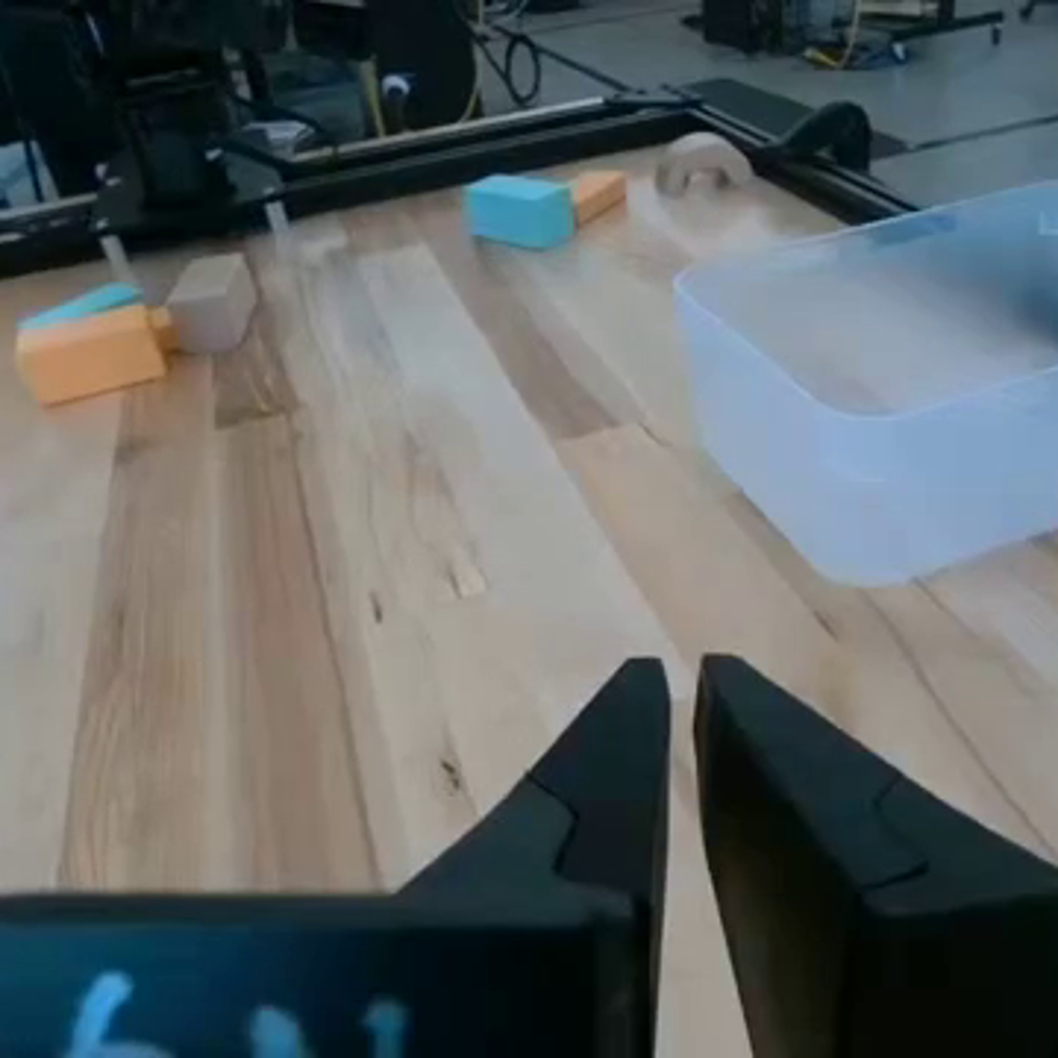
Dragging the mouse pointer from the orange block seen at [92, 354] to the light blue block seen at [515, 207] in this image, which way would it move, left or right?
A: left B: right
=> B
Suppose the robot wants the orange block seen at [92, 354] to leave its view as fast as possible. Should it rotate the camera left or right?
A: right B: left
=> A
